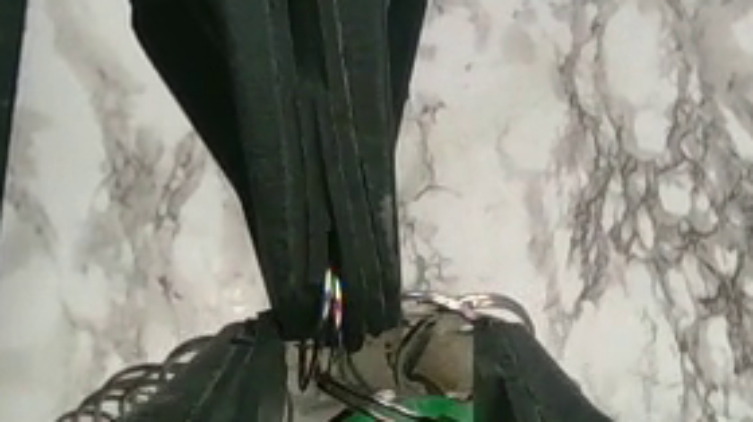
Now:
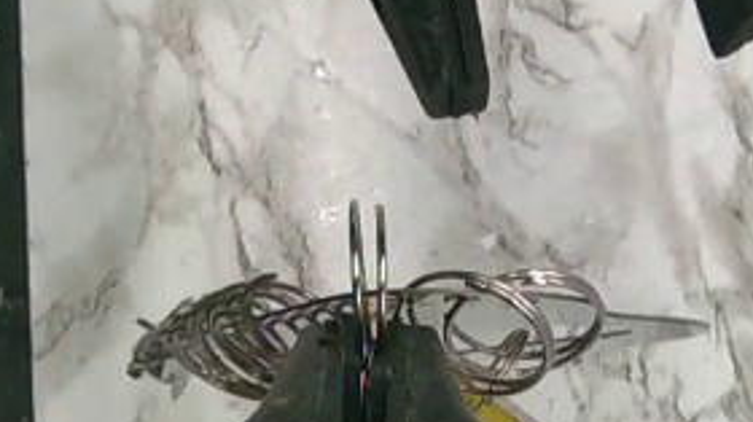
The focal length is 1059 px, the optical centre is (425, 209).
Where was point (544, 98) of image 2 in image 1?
hidden
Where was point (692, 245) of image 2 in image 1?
out of view
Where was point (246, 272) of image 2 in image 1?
out of view
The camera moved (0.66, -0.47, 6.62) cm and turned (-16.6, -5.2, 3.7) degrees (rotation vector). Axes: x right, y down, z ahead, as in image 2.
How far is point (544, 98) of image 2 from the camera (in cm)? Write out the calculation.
Same point in image 1: hidden, so can't triangulate
Depth by eye ≈ 44.1 cm
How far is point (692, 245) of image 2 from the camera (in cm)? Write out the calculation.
Same point in image 1: out of view, so can't triangulate
Depth by eye ≈ 44.3 cm
